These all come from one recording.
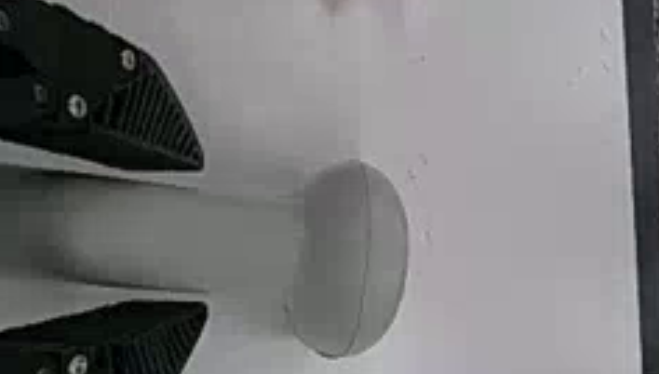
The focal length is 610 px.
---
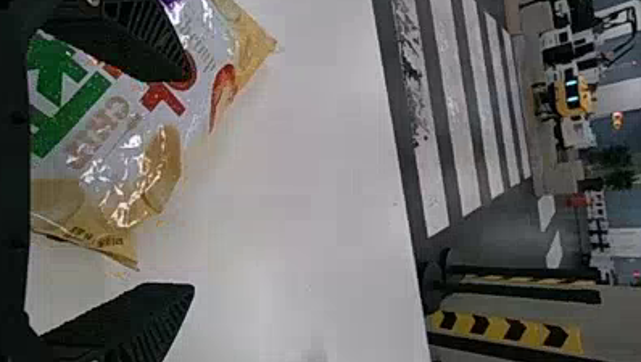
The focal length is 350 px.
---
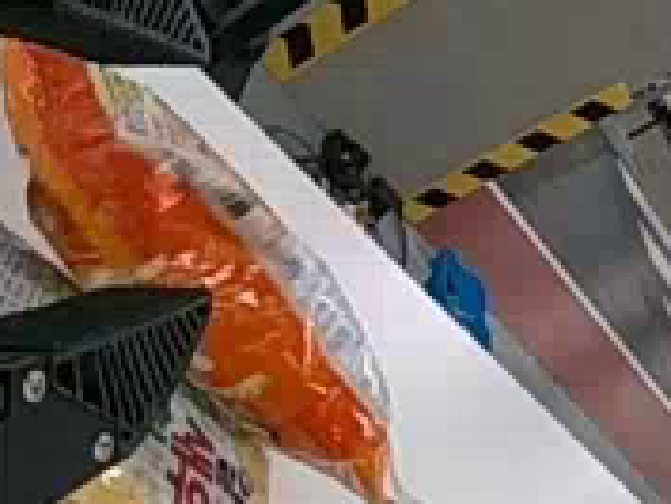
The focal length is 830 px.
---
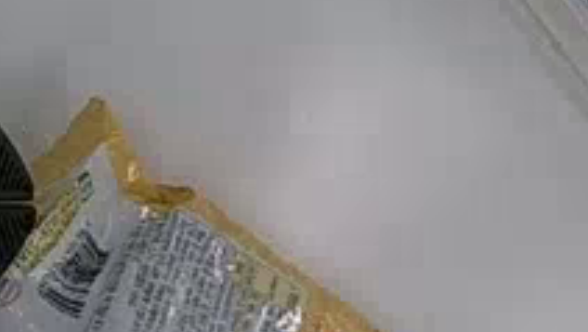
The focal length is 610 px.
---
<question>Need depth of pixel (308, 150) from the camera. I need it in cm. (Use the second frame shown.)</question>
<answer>Along the camera's viewing axis, pixel (308, 150) is 39.4 centimeters out.</answer>
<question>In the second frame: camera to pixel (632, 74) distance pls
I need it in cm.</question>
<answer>From where the picture was taken, pixel (632, 74) is about 969.8 centimeters away.</answer>
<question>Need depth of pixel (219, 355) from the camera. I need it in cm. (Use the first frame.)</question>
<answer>The estimated depth of pixel (219, 355) from the camera is 22.9 centimeters.</answer>
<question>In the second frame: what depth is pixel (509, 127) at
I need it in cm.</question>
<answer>Looking through the camera, pixel (509, 127) is about 460.2 centimeters away.</answer>
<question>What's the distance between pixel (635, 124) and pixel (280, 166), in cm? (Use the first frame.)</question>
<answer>Straight-line distance, pixel (635, 124) to pixel (280, 166): 199.6 centimeters.</answer>
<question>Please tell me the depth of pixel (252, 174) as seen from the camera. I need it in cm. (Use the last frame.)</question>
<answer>Pixel (252, 174) appears at a camera distance of 29.4 centimeters.</answer>
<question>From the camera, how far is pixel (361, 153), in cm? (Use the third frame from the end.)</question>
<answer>Pixel (361, 153) lies at roughly 47.5 centimeters from the camera.</answer>
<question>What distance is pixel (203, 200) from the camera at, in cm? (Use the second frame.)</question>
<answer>Pixel (203, 200) appears at a camera distance of 28.9 centimeters.</answer>
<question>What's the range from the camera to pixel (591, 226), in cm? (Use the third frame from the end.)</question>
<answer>Relative to the camera, pixel (591, 226) sits at a depth of 1074.3 centimeters.</answer>
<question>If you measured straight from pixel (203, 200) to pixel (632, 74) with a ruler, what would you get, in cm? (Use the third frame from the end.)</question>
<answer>Measured in 3D, the distance from pixel (203, 200) to pixel (632, 74) is 1326.9 centimeters.</answer>
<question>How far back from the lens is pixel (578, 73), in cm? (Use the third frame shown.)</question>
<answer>The distance from the camera to pixel (578, 73) is 220.4 centimeters.</answer>
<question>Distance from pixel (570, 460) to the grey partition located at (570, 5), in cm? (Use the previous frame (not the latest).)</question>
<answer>As the crow flies, the grey partition located at (570, 5) to pixel (570, 460) is 159.5 centimeters.</answer>
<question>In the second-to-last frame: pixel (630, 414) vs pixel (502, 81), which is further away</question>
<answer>In terms of distance to the camera, between pixel (630, 414) and pixel (502, 81) the larger belongs to pixel (630, 414).</answer>
